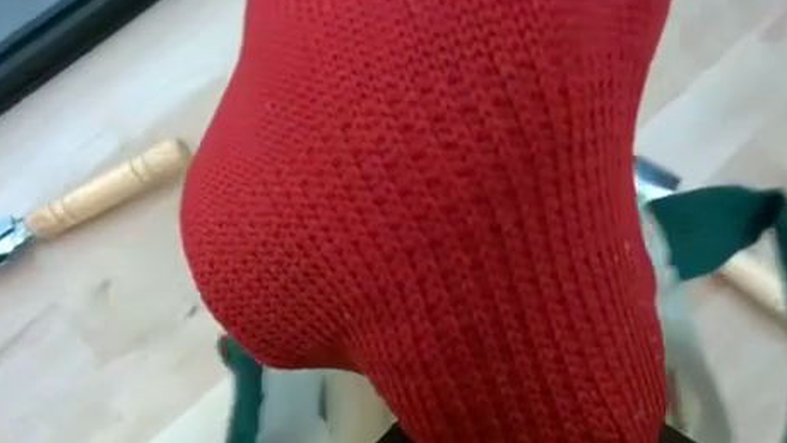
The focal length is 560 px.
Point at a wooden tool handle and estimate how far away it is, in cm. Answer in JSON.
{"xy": [141, 175], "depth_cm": 29.0}
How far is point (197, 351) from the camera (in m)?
0.29
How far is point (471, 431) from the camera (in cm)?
6.0
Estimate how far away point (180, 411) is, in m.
0.28
